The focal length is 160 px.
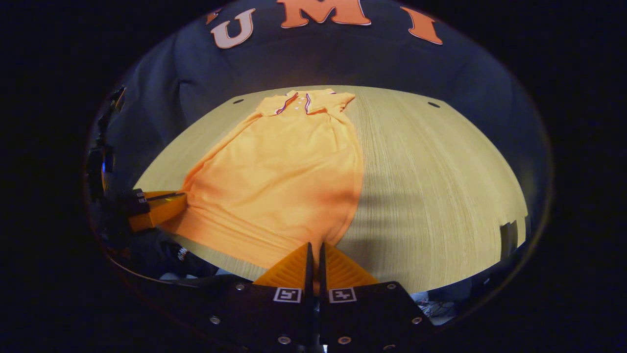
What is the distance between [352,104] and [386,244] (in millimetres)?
401

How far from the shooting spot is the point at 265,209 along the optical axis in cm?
17.2

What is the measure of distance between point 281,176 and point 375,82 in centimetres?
65.3

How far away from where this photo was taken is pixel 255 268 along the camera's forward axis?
0.128 m

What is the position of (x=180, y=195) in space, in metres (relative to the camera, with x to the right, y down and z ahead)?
(-0.205, 0.026, 0.175)

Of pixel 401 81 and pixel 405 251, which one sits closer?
pixel 405 251

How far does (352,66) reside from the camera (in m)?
0.478

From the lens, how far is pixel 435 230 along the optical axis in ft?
0.421

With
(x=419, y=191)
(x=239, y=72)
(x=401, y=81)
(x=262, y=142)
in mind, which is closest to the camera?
(x=419, y=191)

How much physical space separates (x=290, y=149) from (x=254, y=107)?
32.7cm

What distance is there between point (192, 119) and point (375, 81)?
1031 millimetres

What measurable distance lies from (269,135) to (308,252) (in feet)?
0.824

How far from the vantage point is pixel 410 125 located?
11.16 inches

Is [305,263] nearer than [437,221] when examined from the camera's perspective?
Yes

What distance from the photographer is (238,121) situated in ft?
1.190

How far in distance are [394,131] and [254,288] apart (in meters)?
0.331

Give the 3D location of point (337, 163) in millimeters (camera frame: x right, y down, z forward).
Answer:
(32, -25, 209)

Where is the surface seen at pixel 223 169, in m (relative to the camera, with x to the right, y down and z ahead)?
(-0.149, -0.020, 0.226)

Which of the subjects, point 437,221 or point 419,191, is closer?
point 437,221

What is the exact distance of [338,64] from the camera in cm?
48.3

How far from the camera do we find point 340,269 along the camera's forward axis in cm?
9.6

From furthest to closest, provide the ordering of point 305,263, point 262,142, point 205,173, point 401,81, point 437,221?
point 401,81 > point 262,142 > point 205,173 > point 437,221 > point 305,263

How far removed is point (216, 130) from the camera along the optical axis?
13.83 inches
